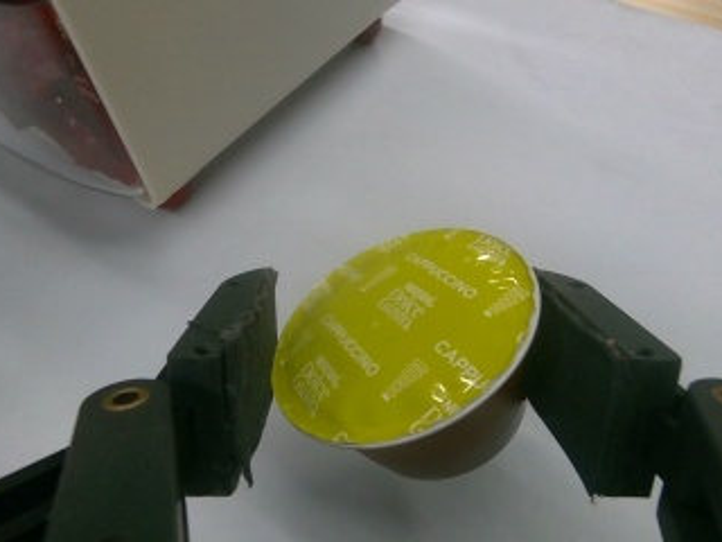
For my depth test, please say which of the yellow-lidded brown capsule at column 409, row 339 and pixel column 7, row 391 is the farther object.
pixel column 7, row 391
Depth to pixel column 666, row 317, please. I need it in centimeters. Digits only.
15.3
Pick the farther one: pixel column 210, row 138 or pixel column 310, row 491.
pixel column 210, row 138
